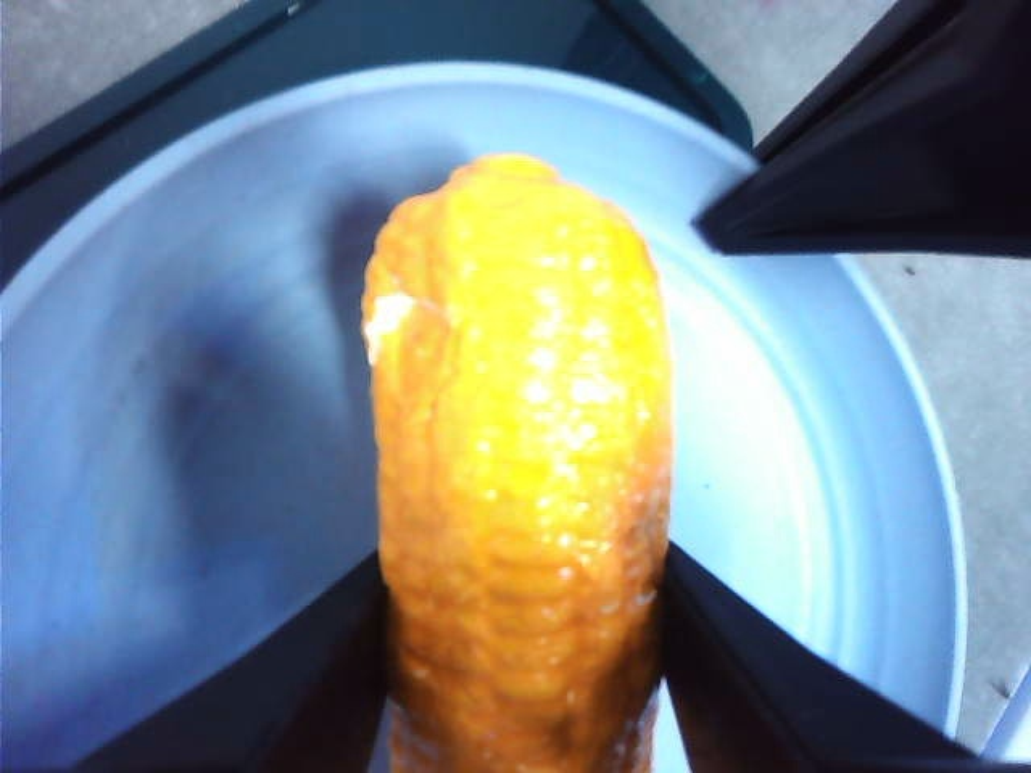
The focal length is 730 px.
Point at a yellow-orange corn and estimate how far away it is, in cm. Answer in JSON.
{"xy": [519, 485], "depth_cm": 9.0}
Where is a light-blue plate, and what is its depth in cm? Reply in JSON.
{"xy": [147, 453], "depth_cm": 13.1}
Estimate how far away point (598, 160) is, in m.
0.158
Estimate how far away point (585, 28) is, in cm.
30.0
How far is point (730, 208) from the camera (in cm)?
16.2
